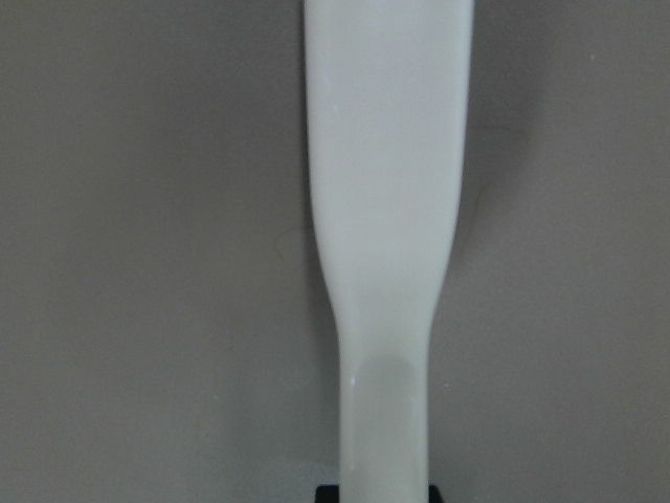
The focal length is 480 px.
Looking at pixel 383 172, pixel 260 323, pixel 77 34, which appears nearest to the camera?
pixel 383 172

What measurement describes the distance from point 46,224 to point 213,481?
0.491 feet

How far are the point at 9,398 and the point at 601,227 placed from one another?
0.932 ft

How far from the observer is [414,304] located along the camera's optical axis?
16.4 cm

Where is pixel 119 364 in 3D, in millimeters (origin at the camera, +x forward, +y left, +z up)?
(227, 102, -54)

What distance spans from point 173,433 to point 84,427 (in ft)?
0.15

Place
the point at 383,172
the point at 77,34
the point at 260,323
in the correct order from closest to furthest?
1. the point at 383,172
2. the point at 77,34
3. the point at 260,323

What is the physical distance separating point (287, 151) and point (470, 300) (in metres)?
0.10

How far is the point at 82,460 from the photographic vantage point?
248 millimetres

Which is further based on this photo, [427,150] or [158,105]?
[158,105]

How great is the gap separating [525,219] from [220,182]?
12.6cm

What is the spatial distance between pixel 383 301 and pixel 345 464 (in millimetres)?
59

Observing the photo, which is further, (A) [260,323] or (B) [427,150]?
(A) [260,323]

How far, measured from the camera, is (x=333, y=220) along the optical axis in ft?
0.53

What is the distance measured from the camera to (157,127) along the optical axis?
0.19 metres

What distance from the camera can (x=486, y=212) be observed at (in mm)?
198

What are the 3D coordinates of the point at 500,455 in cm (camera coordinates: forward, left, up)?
(23.9, -8.1, -10.1)

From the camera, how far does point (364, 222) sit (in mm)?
159

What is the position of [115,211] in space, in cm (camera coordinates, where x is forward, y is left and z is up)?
(20.2, 9.2, 1.6)

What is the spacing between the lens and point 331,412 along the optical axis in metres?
0.23

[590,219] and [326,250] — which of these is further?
[590,219]

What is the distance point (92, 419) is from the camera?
0.24m

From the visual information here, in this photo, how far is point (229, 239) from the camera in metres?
0.20
